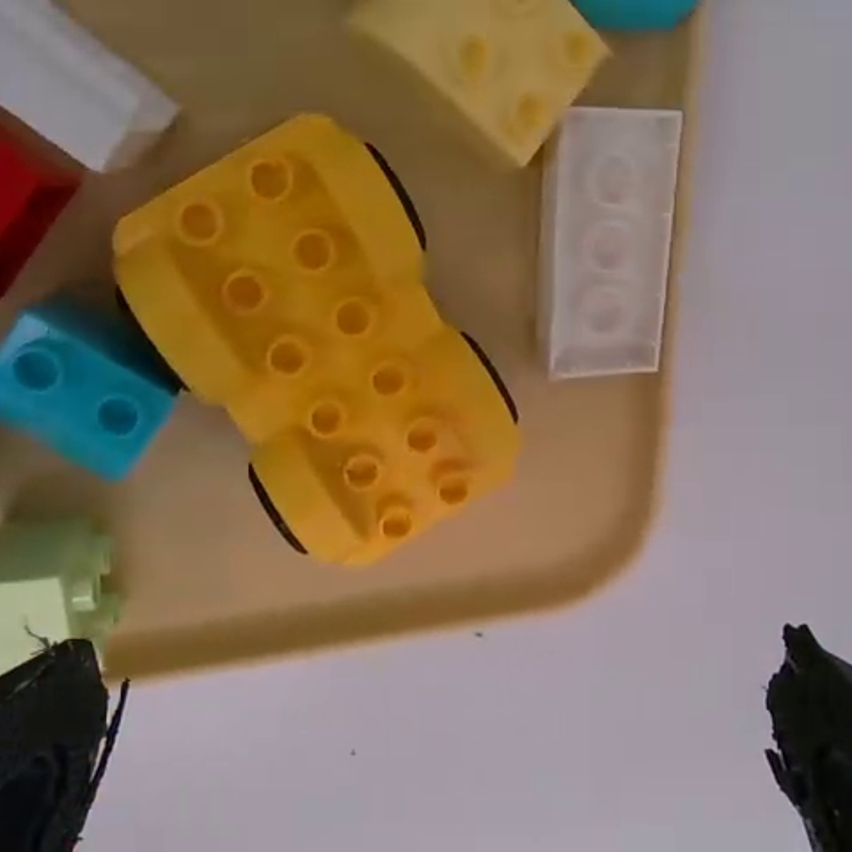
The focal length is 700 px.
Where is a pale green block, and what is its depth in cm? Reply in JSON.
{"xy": [38, 591], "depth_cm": 14.1}
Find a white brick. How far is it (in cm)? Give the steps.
Pixel: (609, 242)
Endpoints: (594, 375), (616, 108)
Size in pixels = sqrt((616 - 594)^2 + (375 - 108)^2) = 268 px
Real size ≈ 6.5 cm
Distance from the camera = focal length * real size / size in pixels = 700 * 6.5 / 268 = 17.0 cm
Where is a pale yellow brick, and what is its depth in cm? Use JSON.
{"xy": [489, 68], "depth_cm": 14.4}
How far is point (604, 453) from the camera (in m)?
0.203
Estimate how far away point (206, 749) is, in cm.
20.0
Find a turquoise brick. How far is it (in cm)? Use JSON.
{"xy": [78, 384], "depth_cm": 13.3}
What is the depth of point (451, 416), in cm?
16.1
